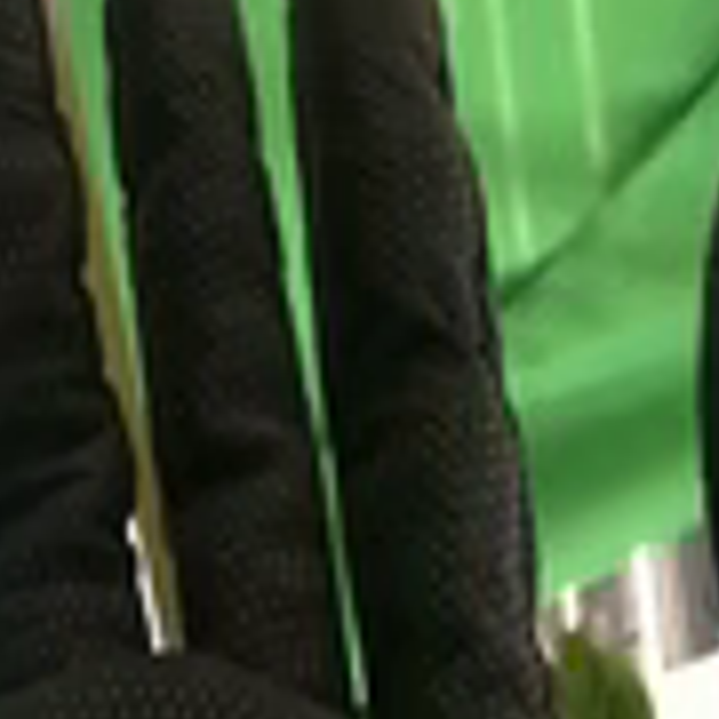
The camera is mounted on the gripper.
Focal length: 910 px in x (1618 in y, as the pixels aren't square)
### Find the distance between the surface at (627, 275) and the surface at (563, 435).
Approx. 0.16 meters.

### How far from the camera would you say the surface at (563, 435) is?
Approx. 1.42 meters.

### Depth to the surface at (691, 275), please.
Approx. 1.40 meters.

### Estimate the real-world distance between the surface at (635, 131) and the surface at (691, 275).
Approx. 0.14 meters.

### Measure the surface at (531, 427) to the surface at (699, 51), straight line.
Approx. 0.37 meters.

